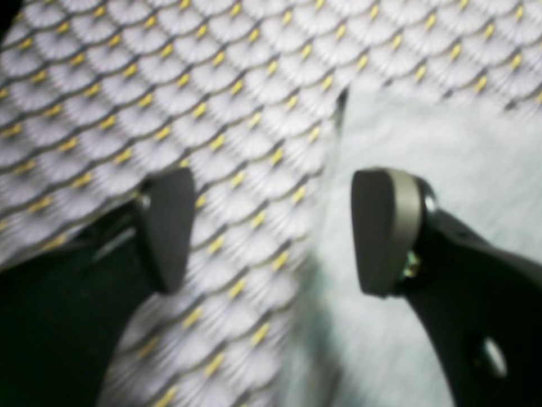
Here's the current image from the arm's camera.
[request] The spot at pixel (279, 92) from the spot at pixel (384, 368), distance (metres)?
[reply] 0.174 meters
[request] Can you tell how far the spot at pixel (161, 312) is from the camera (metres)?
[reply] 0.172 meters
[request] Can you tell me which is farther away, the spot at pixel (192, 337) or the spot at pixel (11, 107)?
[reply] the spot at pixel (11, 107)
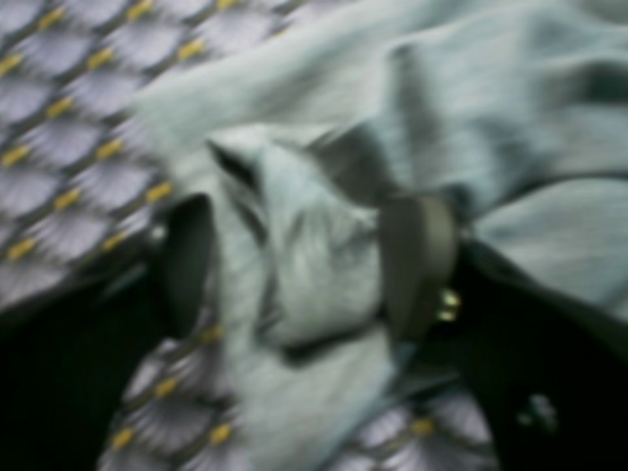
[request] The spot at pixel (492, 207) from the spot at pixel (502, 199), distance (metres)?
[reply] 0.004 meters
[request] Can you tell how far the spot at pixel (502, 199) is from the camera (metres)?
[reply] 0.118 meters
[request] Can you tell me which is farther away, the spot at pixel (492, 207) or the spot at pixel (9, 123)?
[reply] the spot at pixel (9, 123)
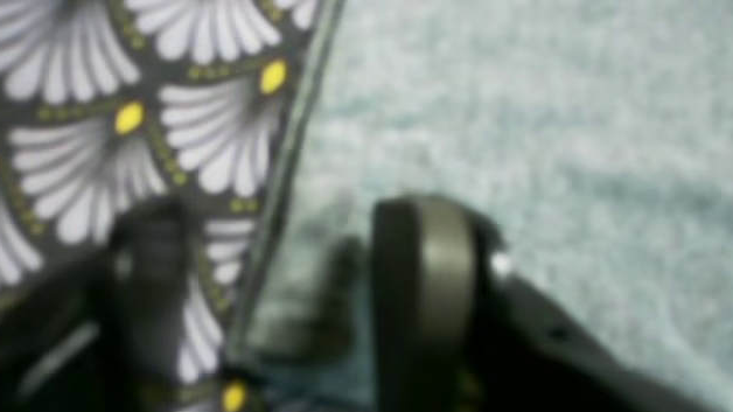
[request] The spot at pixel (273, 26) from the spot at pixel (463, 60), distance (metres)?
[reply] 0.040 meters
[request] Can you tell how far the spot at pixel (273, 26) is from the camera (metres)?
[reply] 0.127 meters
